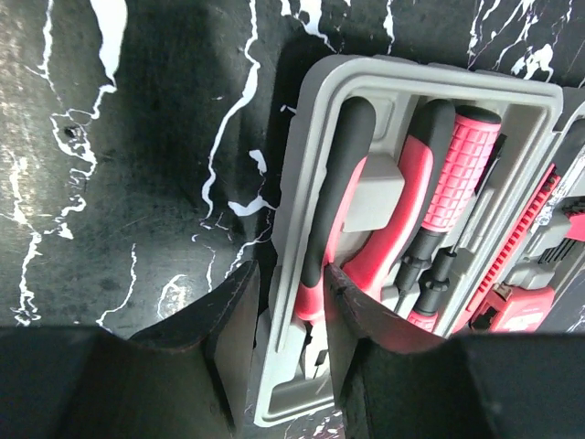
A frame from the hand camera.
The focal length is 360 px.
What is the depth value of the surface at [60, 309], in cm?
14.0
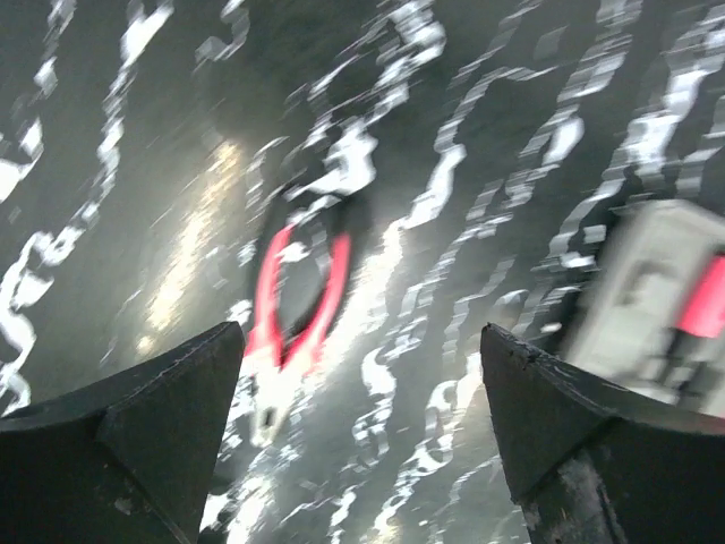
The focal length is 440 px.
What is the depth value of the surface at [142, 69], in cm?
22.9
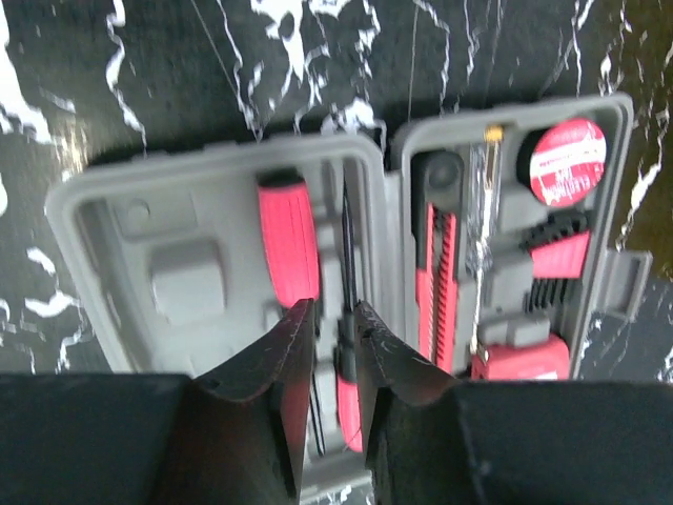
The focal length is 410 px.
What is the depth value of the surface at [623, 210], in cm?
25.1
